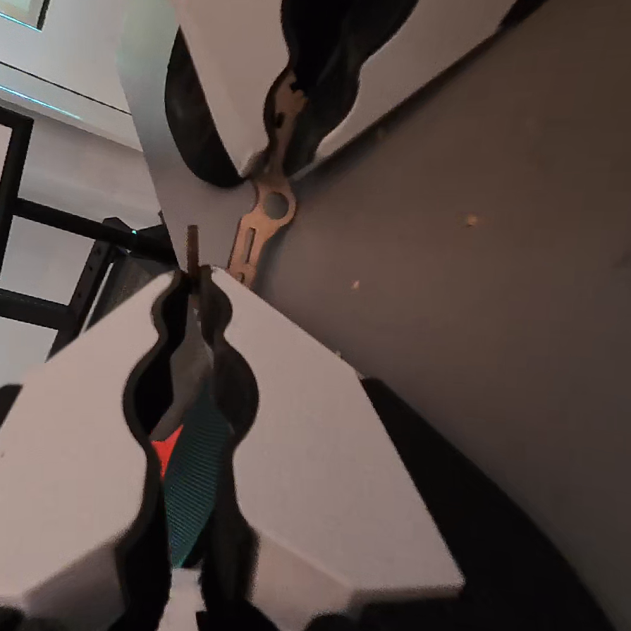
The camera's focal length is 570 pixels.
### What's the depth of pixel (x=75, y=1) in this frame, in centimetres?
227.2

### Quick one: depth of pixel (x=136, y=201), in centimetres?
258.5

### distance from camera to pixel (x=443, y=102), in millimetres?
129

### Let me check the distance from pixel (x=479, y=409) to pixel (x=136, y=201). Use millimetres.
2696

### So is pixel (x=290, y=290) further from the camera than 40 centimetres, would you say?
nope

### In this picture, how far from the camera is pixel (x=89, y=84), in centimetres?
245.9

